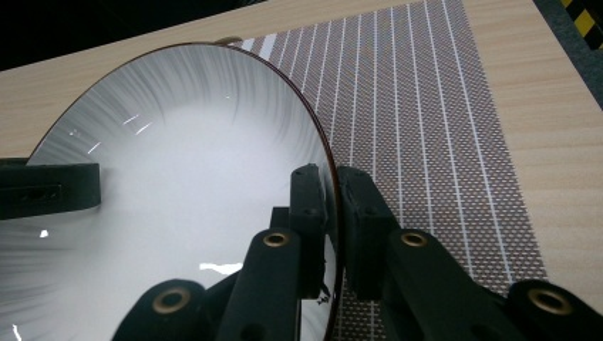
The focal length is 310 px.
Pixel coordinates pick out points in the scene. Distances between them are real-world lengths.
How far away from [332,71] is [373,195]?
16.4 cm

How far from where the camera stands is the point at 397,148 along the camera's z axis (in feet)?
0.554

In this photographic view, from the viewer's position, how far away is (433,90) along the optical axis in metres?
0.186

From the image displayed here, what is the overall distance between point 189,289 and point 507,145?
0.515 ft

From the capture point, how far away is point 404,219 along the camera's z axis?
0.144m

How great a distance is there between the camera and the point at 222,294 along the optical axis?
64 millimetres

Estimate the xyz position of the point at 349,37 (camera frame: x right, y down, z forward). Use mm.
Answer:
(38, -105, 245)

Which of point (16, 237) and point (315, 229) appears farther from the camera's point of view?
point (16, 237)

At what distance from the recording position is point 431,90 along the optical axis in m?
0.186

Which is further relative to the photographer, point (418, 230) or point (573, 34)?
point (573, 34)

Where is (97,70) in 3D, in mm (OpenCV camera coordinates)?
(-239, -117, 360)

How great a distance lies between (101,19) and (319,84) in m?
1.574

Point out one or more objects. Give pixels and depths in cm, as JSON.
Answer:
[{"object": "mat", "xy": [428, 128], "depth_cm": 17.0}, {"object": "plate", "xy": [177, 186], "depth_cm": 16.9}]

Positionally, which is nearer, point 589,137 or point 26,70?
point 589,137

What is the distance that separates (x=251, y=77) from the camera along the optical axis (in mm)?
139

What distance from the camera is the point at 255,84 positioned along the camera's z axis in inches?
5.45

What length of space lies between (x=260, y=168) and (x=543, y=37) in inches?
7.39

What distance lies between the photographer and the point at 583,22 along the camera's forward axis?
1.132m
